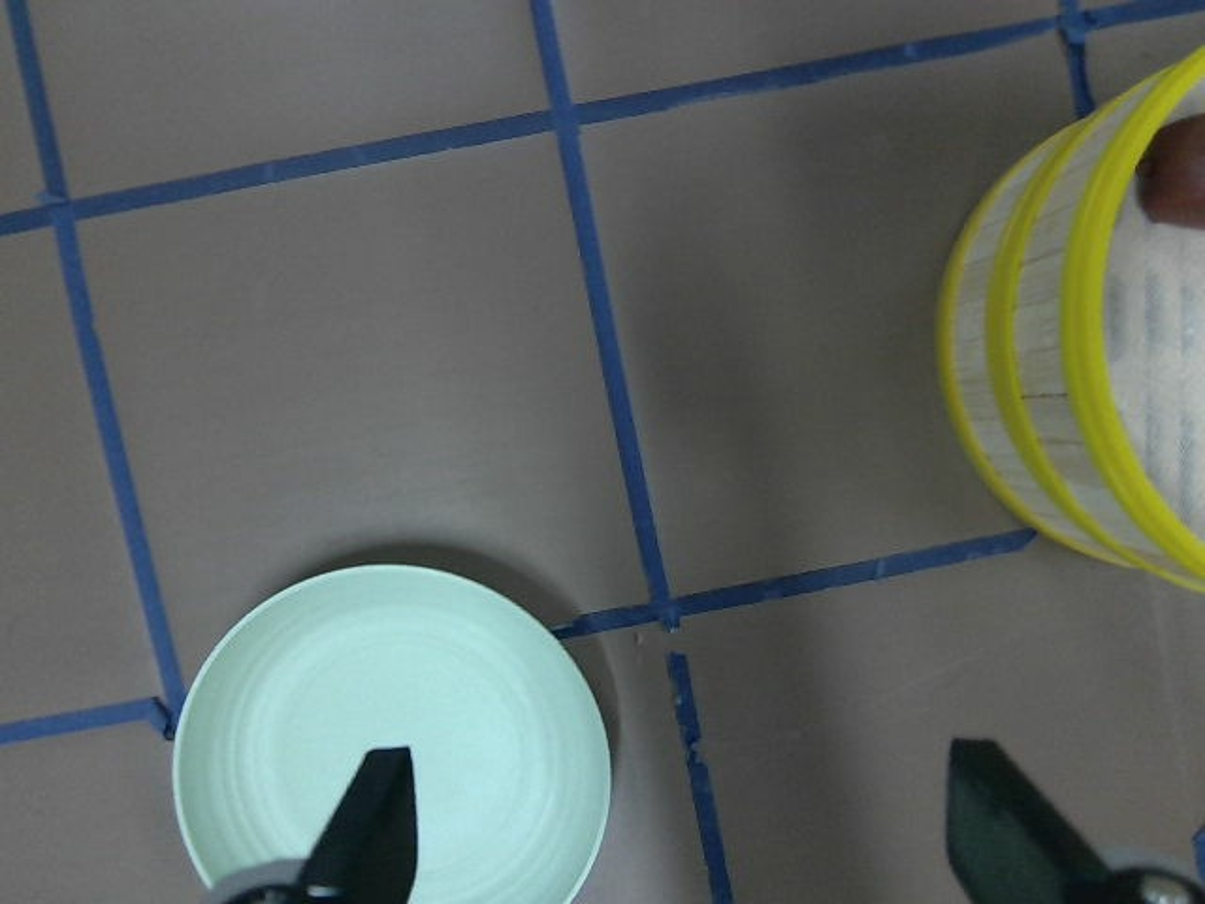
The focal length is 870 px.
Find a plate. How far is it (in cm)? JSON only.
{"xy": [366, 658], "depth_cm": 42.2}
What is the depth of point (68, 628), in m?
0.424
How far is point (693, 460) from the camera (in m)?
0.424
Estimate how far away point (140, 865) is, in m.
0.430
